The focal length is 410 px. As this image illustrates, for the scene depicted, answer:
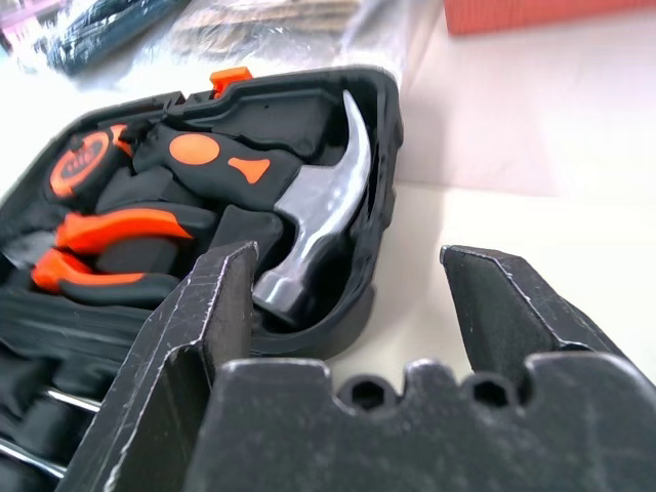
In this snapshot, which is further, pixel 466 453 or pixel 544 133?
pixel 544 133

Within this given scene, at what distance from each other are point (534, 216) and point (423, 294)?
0.052 m

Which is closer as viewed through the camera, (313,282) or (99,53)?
(313,282)

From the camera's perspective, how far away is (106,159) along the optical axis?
235 mm

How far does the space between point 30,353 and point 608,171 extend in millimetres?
256

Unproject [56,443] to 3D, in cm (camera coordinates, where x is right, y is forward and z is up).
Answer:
(-10.3, 15.4, -7.7)

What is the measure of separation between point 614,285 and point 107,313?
0.607ft

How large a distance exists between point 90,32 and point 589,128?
0.416 meters

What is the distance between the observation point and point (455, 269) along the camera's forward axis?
4.09 inches

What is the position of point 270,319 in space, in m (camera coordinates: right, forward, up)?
(-0.018, 0.139, -0.026)

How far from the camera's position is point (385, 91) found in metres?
0.173

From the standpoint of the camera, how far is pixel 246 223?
163 millimetres

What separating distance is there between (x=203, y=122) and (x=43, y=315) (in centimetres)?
12.0

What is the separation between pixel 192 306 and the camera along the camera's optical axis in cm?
6.7

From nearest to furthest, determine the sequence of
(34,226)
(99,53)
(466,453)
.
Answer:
1. (466,453)
2. (34,226)
3. (99,53)

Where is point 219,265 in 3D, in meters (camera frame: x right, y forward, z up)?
(-0.020, 0.079, -0.004)

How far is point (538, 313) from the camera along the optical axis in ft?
0.211

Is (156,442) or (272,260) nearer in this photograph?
(156,442)

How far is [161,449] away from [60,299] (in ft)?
0.505

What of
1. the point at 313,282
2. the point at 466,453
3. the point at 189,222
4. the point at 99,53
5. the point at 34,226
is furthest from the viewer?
the point at 99,53

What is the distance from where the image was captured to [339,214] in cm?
14.8

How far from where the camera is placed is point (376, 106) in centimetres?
17.7

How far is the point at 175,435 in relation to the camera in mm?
59
